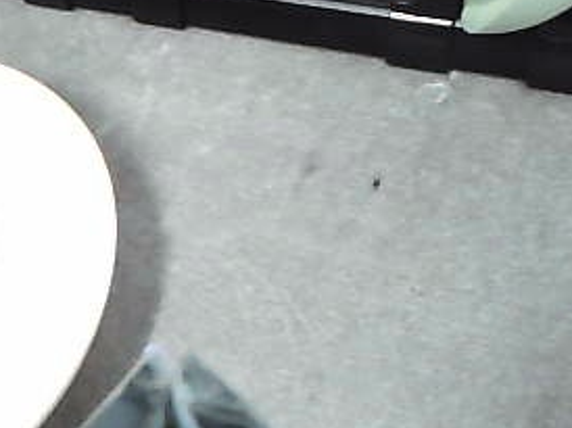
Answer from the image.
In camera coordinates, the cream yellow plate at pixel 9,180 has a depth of 34.2 cm.
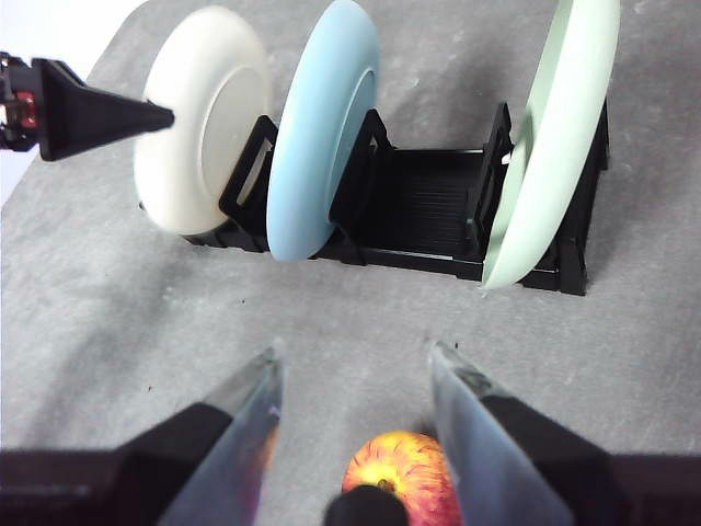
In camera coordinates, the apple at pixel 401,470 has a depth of 28.0 cm.
